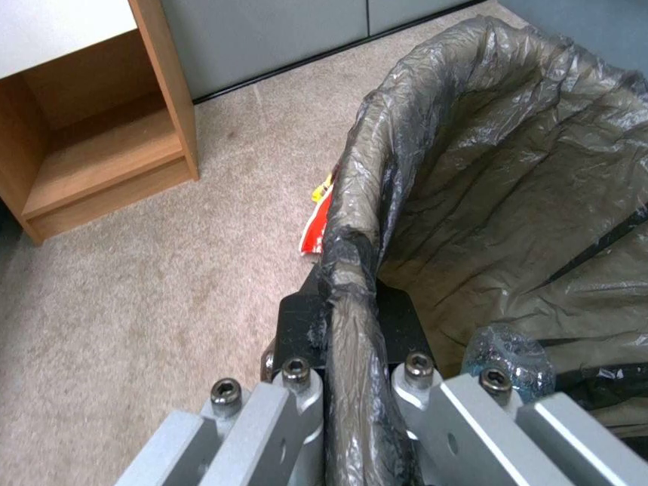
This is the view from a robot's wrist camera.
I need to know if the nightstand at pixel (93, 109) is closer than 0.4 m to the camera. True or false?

false

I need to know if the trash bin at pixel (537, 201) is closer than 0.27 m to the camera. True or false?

true

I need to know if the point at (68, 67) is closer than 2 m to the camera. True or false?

true

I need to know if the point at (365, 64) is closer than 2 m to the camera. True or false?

true

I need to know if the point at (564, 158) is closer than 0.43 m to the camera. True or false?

true

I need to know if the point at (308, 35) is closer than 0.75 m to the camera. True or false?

false

